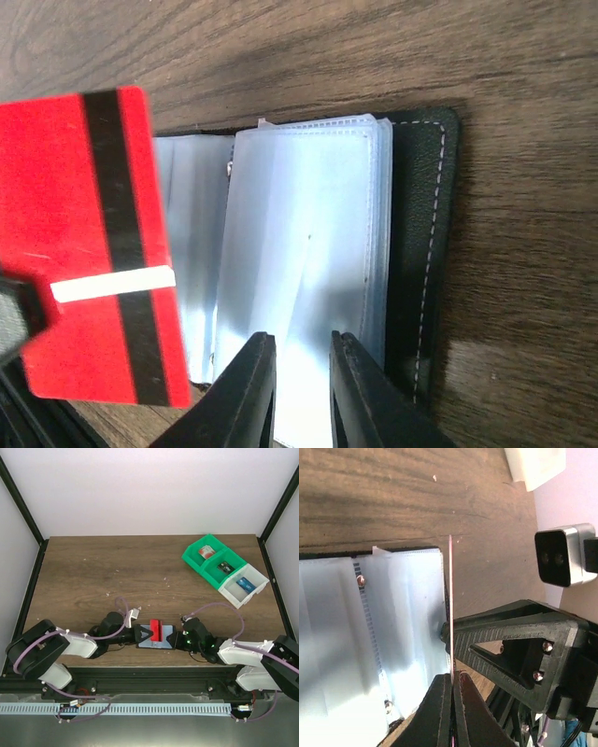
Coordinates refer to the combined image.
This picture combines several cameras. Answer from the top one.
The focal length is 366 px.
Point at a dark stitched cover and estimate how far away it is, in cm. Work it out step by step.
Pixel: (423, 235)
Edge pixels: (420, 404), (424, 109)
Apparent span = sqrt((424 - 420)^2 + (404 - 109)^2) = 295 px
Physical span: about 7.0 cm
Depth = focal length * physical span / apparent span = 366 * 7.0 / 295 = 8.7 cm
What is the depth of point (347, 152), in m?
0.089
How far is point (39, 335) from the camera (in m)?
0.103
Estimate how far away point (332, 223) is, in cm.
9.4
